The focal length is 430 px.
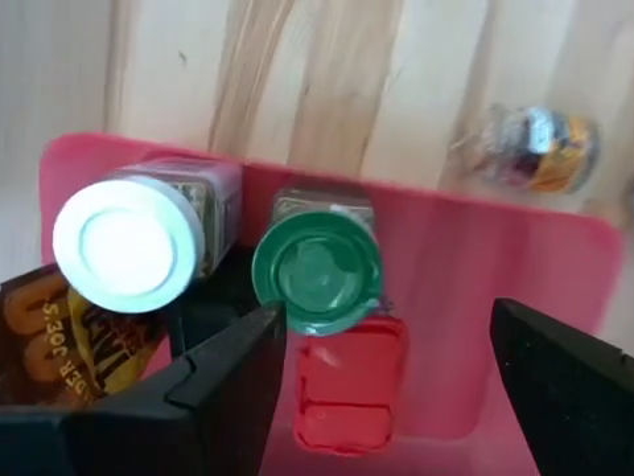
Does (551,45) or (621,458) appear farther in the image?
(551,45)

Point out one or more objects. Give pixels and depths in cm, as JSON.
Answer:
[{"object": "pink bin", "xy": [546, 286], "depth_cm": 25.7}, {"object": "green-capped jar", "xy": [316, 270], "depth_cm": 14.3}]

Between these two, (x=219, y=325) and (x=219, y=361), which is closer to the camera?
(x=219, y=361)

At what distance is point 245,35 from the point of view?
0.225 m

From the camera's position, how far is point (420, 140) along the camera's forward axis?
23.7 cm

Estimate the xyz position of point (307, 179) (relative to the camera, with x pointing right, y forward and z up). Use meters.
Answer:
(-0.005, 0.243, 0.033)

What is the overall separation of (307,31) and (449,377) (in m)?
0.225

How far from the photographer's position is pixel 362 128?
0.773 feet

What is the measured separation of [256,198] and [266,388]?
16.5 cm

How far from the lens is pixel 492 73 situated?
0.743ft

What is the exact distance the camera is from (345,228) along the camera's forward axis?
0.460 feet

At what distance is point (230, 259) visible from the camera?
20.5 cm

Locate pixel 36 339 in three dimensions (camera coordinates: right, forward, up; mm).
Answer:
(-96, 154, -35)

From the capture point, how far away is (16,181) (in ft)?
0.811

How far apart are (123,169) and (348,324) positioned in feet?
0.341

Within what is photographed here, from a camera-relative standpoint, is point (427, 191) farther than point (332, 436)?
Yes

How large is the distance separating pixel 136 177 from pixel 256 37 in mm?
121

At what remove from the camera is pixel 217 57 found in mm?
228
